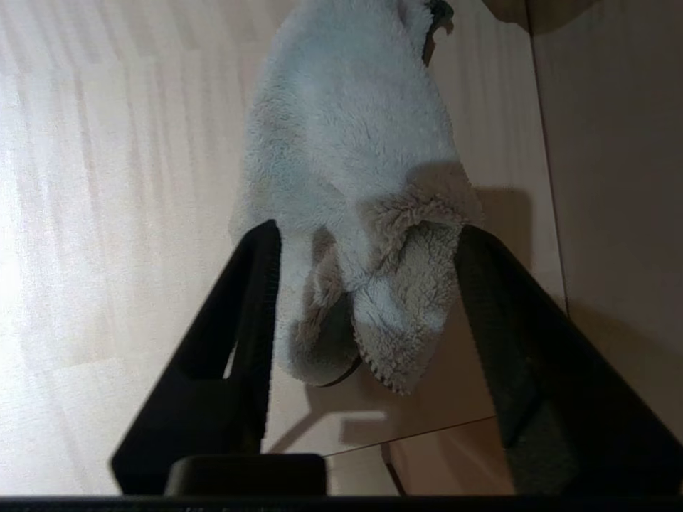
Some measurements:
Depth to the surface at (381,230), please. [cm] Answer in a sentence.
The surface at (381,230) is at a depth of 14.6 cm.
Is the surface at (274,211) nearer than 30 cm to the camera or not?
yes
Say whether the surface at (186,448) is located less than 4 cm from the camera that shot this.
no
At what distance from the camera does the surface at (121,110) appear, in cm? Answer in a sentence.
The camera is separated from the surface at (121,110) by 20.6 cm.
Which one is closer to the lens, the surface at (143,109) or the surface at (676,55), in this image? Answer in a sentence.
Comparing the surface at (143,109) with the surface at (676,55), the nearer to the camera is the surface at (676,55).
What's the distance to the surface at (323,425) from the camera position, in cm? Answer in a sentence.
Looking through the camera, the surface at (323,425) is about 23.3 cm away.
